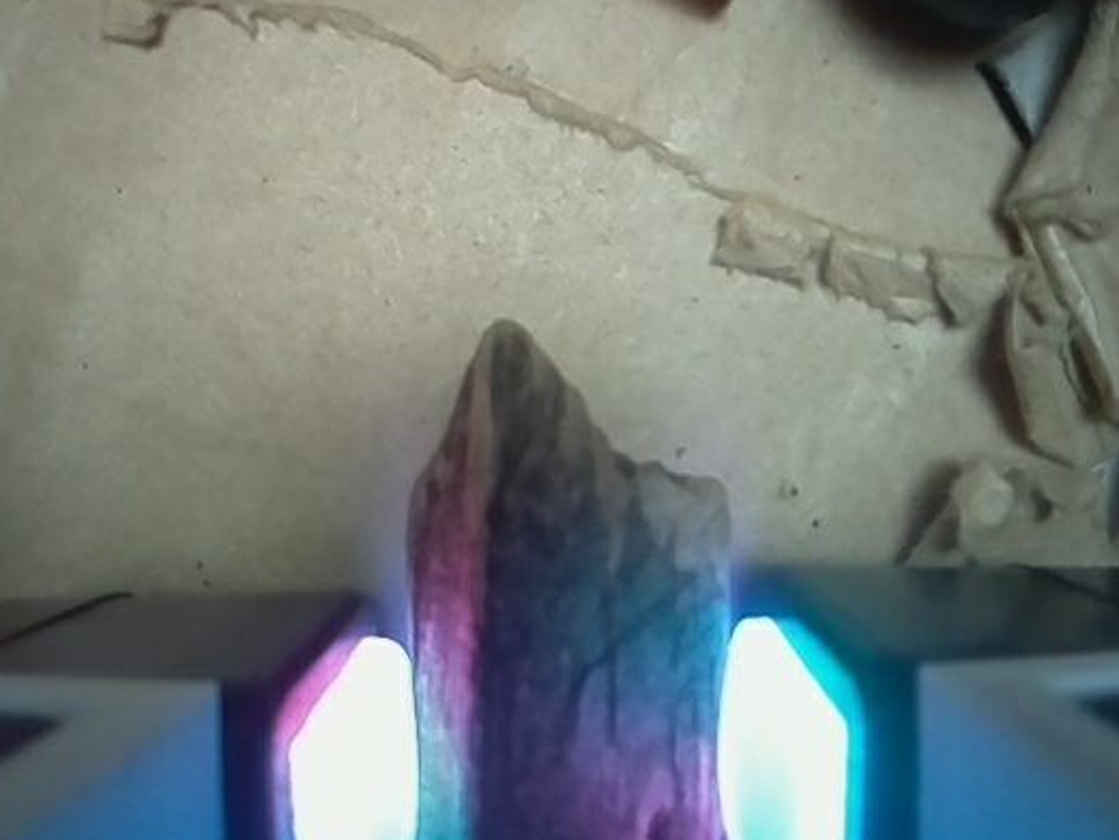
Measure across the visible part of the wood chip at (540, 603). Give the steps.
Physical size ≈ 2.8 cm
Endpoints: (411, 603), (731, 603)
Size in pixels = 731 - 411 = 320 px
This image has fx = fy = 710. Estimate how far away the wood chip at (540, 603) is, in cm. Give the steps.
Depth = focal length · physical size / size in pixels = 710 · 2.8 / 320 = 6.2 cm
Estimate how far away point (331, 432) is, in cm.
6.2
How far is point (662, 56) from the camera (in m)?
0.062
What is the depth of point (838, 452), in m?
0.062
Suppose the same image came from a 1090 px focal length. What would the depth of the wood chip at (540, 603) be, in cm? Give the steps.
Depth = focal length · physical size / size in pixels = 1090 · 2.8 / 320 = 9.5 cm
